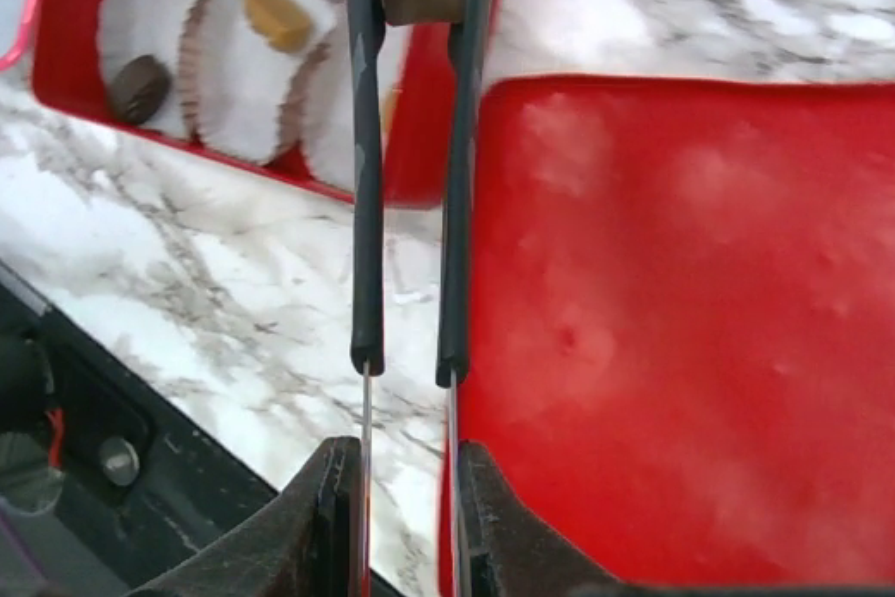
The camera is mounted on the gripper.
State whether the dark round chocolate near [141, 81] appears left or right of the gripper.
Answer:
left
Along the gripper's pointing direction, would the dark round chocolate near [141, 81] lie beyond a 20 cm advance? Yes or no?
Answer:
Yes
